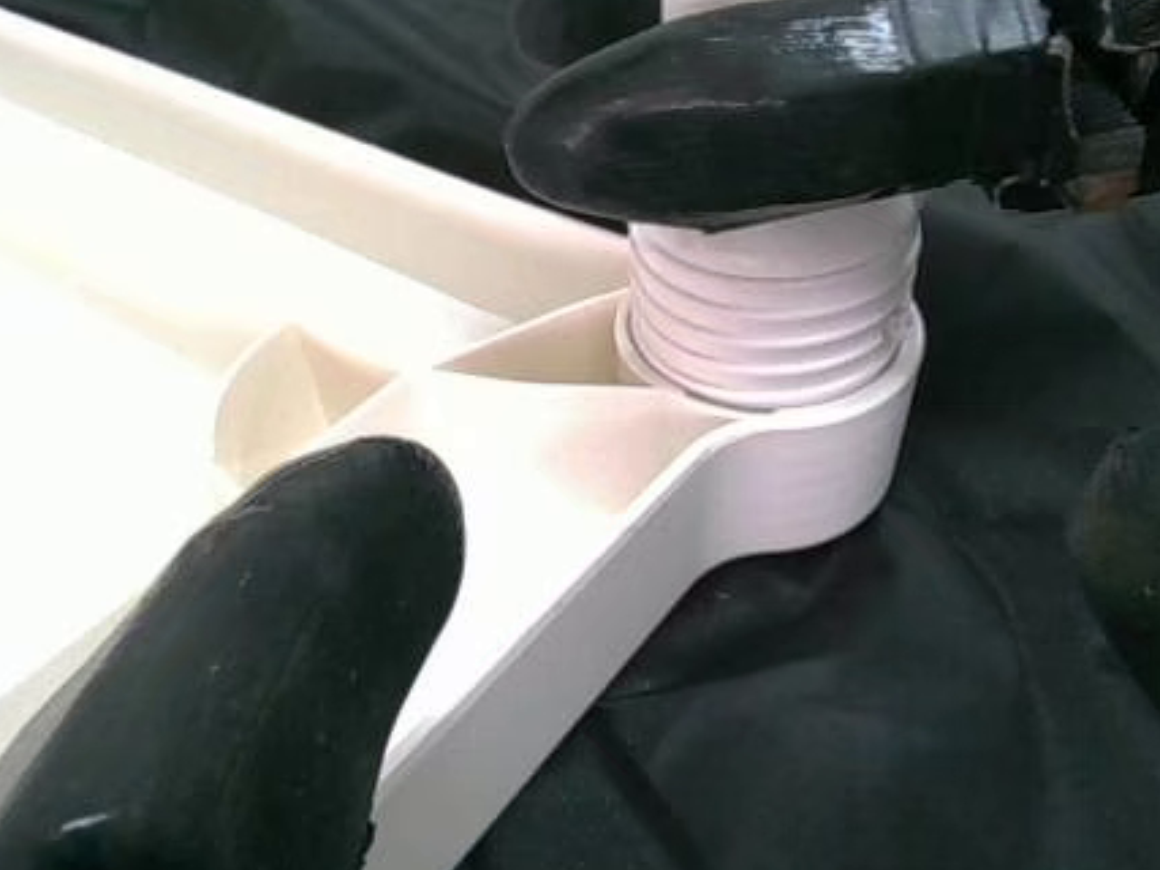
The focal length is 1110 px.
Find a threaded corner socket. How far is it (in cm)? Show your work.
Position in the image: (767, 333)
Edge pixels: (616, 325), (911, 297)
Apparent size = √((911 − 616)² + (325 − 297)²) = 296 px
Real size ≈ 5.5 cm
Depth = focal length × real size ÷ apparent size = 1110 × 5.5 ÷ 296 = 20.6 cm
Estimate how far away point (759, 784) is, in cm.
19.6
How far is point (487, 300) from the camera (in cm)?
25.2
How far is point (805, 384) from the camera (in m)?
0.200
